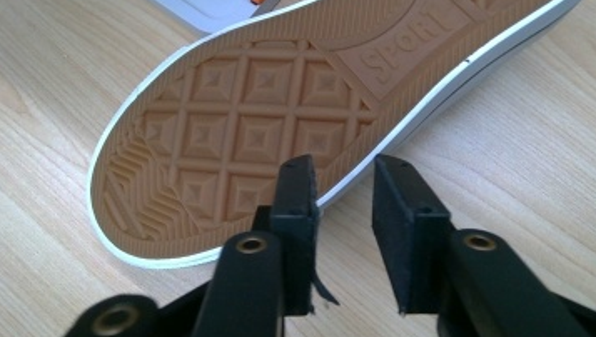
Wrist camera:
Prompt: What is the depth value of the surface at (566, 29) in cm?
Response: 20.3 cm

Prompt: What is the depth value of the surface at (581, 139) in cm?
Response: 19.1 cm

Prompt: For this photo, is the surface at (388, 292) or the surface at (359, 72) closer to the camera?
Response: the surface at (359, 72)

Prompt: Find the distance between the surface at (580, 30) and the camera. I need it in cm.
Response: 20.3 cm

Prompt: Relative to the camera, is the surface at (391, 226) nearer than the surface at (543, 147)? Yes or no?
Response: yes

